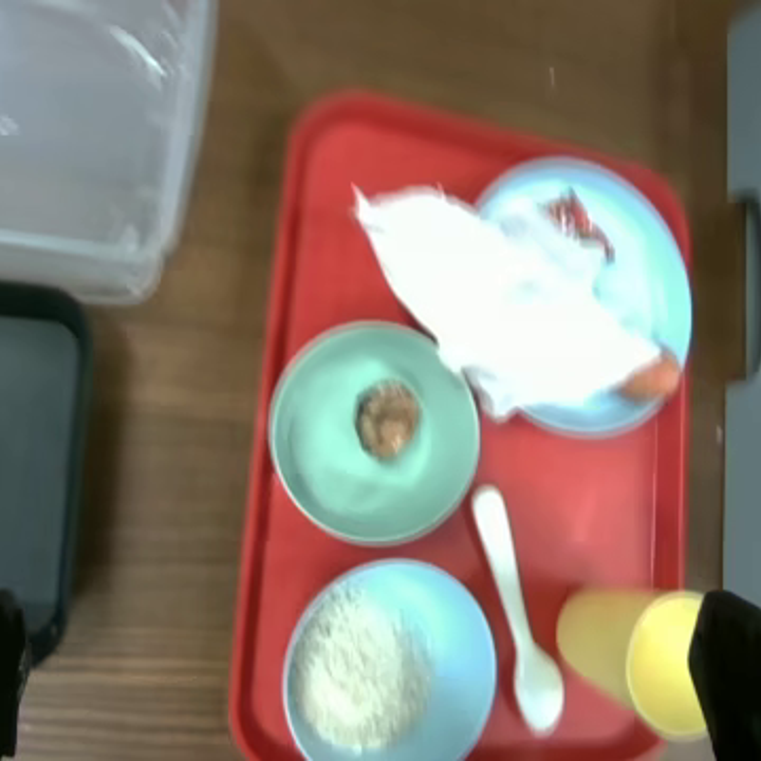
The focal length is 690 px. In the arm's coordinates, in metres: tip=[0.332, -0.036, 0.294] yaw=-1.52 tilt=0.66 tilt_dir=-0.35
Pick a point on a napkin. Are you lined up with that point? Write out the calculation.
Napkin: pixel (493, 277)
Where the gripper would land, going straight down: (200, 516)
Offset right in the picture ~ 0.149 m
Offset up in the picture ~ 0.135 m
Picture right, in the arm's axes = (cos(yaw), sin(yaw)) = (cos(-1.52), sin(-1.52)) = (0.051, -0.999)
Picture up, in the arm's axes = (-sin(yaw), cos(yaw)) = (0.999, 0.051)
Move = offset right * picture right + offset up * picture up = 0.149 * (0.051, -0.999) + 0.135 * (0.999, 0.051) = (0.142, -0.142) m
Target = tip + move = (0.332, -0.036) + (0.142, -0.142) = (0.474, -0.178) m
Length of the move = sqrt(0.142**2 + (-0.142)**2) = 0.201 m
Lined up (within 0.02 m)? 0.201 >= 0.02, so no
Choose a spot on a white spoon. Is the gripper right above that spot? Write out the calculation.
White spoon: pixel (540, 688)
Where the gripper would land, going straight down: (200, 516)
Offset right in the picture ~ 0.210 m
Offset up in the picture ~ -0.105 m
Picture right, in the arm's axes = (cos(yaw), sin(yaw)) = (cos(-1.52), sin(-1.52)) = (0.051, -0.999)
Picture up, in the arm's axes = (-sin(yaw), cos(yaw)) = (0.999, 0.051)
Move = offset right * picture right + offset up * picture up = 0.210 * (0.051, -0.999) + (-0.105) * (0.999, 0.051) = (-0.094, -0.215) m
Target = tip + move = (0.332, -0.036) + (-0.094, -0.215) = (0.238, -0.251) m
Length of the move = sqrt((-0.094)**2 + (-0.215)**2) = 0.235 m
Lined up (within 0.02 m)? 0.235 >= 0.02, so no
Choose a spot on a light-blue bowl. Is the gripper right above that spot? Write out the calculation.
Light-blue bowl: pixel (402, 584)
Where the gripper would land, going straight down: (200, 516)
Offset right in the picture ~ 0.112 m
Offset up in the picture ~ -0.037 m
Picture right, in the arm's axes = (cos(yaw), sin(yaw)) = (cos(-1.52), sin(-1.52)) = (0.051, -0.999)
Picture up, in the arm's axes = (-sin(yaw), cos(yaw)) = (0.999, 0.051)
Move = offset right * picture right + offset up * picture up = 0.112 * (0.051, -0.999) + (-0.037) * (0.999, 0.051) = (-0.031, -0.114) m
Target = tip + move = (0.332, -0.036) + (-0.031, -0.114) = (0.301, -0.150) m
Length of the move = sqrt((-0.031)**2 + (-0.114)**2) = 0.118 m
Lined up (within 0.02 m)? 0.118 >= 0.02, so no
